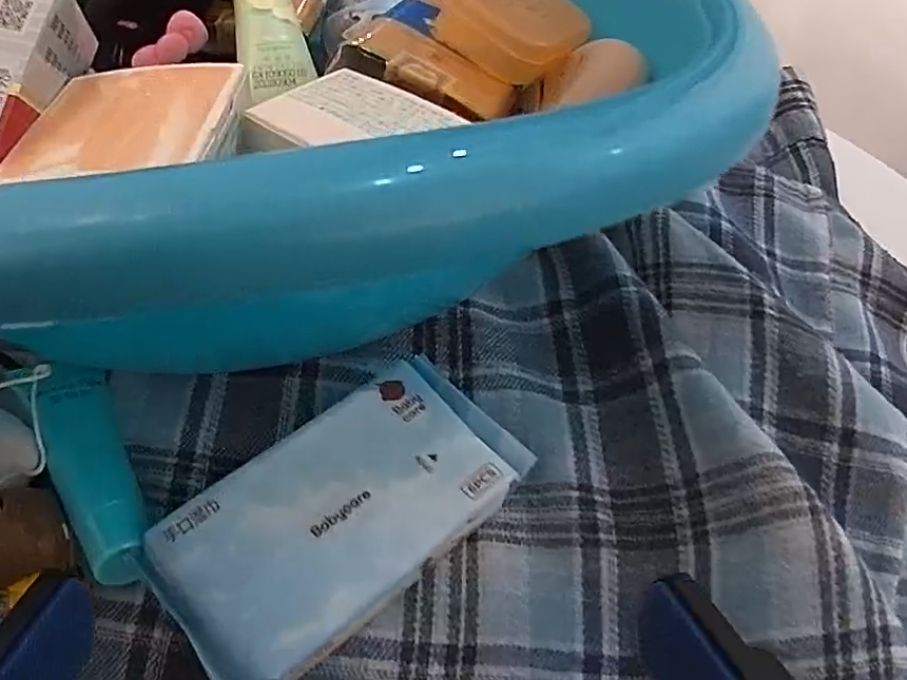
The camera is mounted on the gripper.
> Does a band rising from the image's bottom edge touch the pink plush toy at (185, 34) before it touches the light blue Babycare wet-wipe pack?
no
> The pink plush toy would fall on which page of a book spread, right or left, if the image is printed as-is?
left
